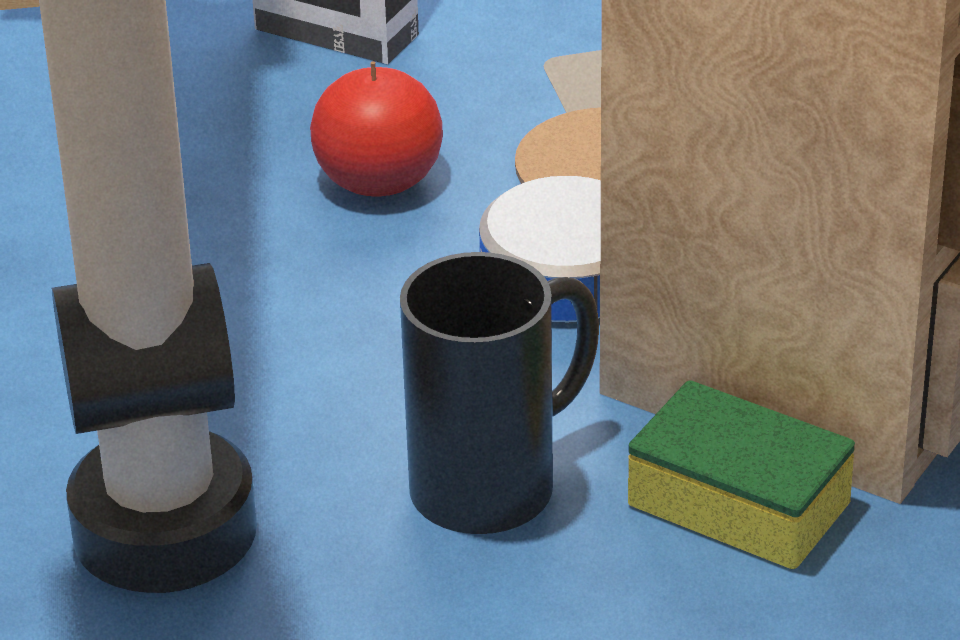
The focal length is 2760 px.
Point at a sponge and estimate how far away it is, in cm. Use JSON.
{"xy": [740, 473], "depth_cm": 119.8}
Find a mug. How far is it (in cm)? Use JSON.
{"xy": [486, 387], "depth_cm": 117.6}
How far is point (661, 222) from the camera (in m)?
1.223
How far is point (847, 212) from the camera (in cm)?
116.2
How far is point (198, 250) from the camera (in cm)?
140.3
